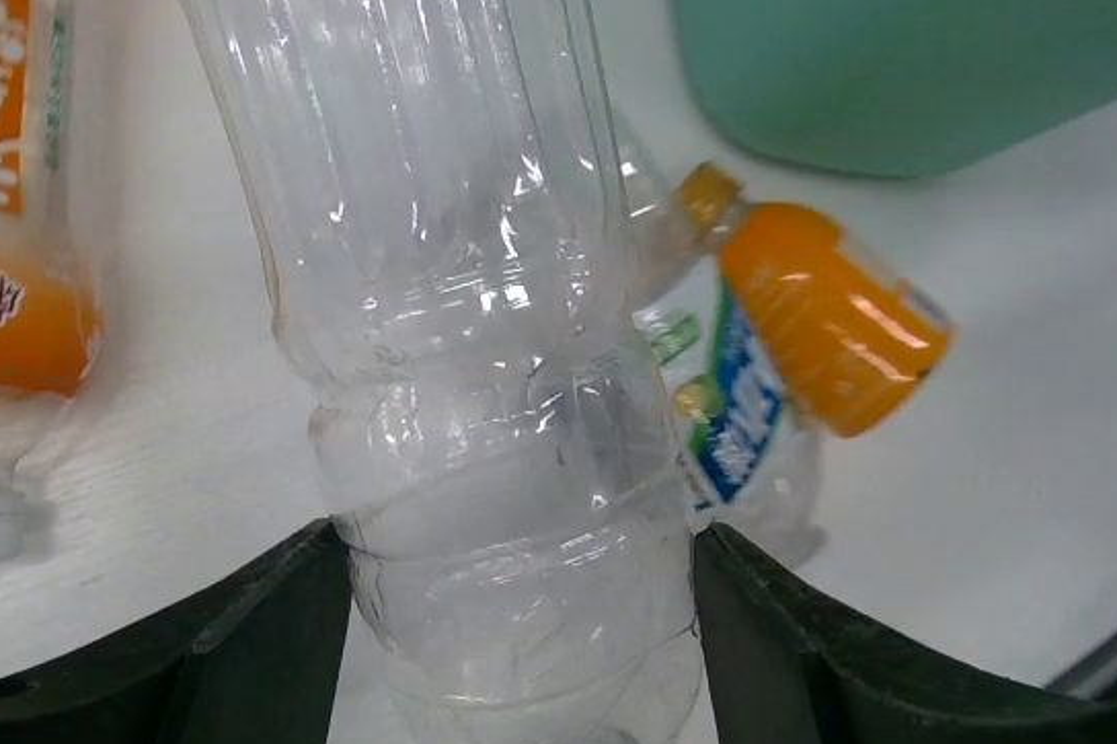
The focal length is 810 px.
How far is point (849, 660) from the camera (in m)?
0.084
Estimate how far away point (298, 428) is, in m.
0.272
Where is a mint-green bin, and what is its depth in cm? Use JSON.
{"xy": [902, 62], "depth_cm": 28.8}
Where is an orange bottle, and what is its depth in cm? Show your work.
Location: (851, 333)
Edges: (679, 190), (911, 393)
Span in the image = √((911 − 679)² + (393 − 190)²) = 308 px
Actual span ≈ 11.5 cm
Distance from the camera = focal length × actual span ÷ span in the image = 810 × 11.5 ÷ 308 = 30.2 cm
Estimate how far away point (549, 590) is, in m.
0.139
